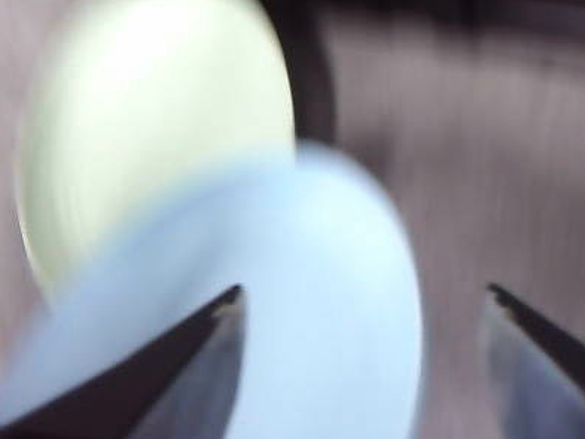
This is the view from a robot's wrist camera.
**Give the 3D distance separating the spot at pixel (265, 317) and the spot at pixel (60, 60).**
That's roughly 22.8 cm.

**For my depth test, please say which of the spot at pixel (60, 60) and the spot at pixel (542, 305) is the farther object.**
The spot at pixel (60, 60) is deeper.

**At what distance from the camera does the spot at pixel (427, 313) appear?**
Looks like 31.9 cm.

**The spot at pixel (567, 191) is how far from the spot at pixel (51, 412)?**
They're about 25.8 cm apart.

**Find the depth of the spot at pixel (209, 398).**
It's roughly 11.0 cm from the lens.

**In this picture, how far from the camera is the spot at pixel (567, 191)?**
Its depth is about 29.2 cm.

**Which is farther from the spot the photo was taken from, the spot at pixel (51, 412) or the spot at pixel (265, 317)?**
The spot at pixel (265, 317) is deeper.

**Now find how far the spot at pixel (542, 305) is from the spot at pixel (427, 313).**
It's about 5.4 cm.

